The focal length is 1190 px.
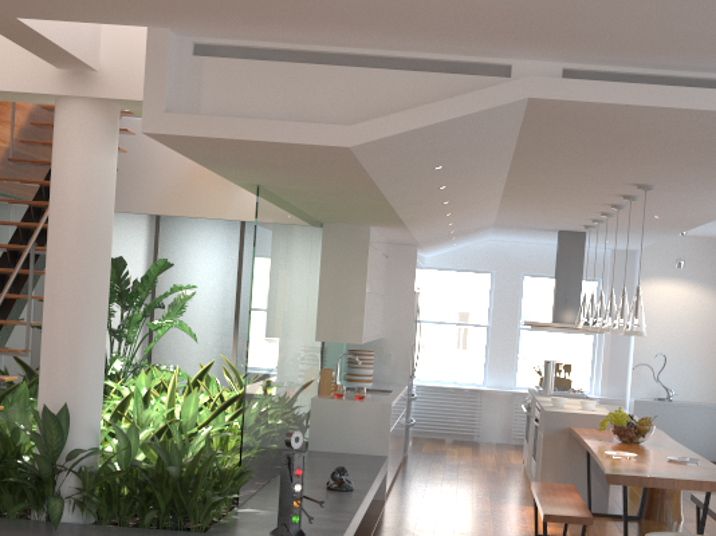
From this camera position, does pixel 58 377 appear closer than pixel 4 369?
Yes

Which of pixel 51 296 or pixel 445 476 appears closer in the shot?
pixel 51 296

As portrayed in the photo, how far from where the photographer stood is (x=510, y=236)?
13.7m

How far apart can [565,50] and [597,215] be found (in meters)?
5.40

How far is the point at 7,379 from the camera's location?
23.9 feet

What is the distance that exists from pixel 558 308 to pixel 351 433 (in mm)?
3261

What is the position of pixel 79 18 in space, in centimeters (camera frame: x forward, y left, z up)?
(510, 114, 102)

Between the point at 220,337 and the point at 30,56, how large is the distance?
15.2ft

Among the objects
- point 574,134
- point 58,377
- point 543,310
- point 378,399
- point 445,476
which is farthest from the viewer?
point 543,310

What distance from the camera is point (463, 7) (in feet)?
14.3

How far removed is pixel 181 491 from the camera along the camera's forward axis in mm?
6137

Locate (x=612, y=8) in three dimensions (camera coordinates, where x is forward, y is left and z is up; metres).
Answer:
(4.18, -0.89, 0.91)

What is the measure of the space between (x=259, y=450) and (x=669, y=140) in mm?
3326

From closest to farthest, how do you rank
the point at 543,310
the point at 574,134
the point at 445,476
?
the point at 574,134 < the point at 445,476 < the point at 543,310

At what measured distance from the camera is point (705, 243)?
14.1m

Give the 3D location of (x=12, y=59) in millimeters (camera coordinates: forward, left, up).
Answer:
(6368, 1761, 1059)

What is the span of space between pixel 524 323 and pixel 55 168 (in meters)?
6.46

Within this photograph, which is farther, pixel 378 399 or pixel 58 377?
pixel 378 399

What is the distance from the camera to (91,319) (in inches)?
250

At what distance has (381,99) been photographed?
519 cm

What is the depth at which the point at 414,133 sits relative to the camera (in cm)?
515

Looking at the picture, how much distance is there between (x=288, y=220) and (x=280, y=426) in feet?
4.79

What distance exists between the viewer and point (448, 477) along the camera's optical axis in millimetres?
11381
